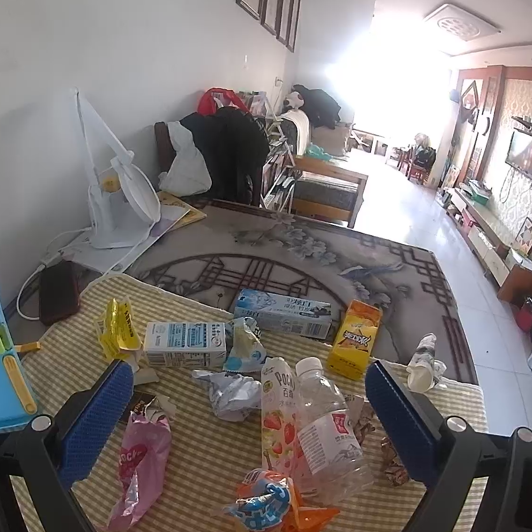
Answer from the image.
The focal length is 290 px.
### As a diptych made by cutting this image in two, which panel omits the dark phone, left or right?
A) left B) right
B)

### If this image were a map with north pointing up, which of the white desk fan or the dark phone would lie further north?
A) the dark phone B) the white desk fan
B)

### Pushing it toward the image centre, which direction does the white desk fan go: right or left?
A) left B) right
B)

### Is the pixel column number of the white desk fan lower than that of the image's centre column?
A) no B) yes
B)

